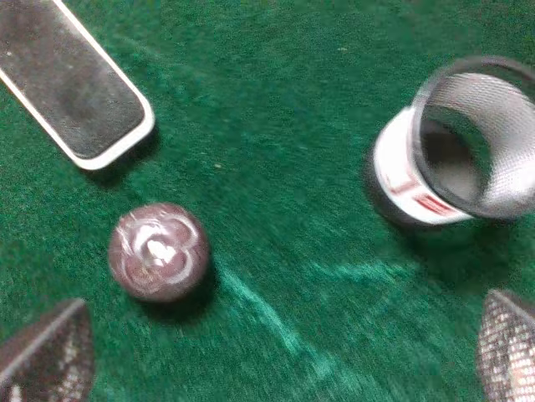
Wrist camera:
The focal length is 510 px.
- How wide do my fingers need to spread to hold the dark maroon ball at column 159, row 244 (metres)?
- 0.06 m
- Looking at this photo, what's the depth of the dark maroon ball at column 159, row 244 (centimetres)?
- 29 cm
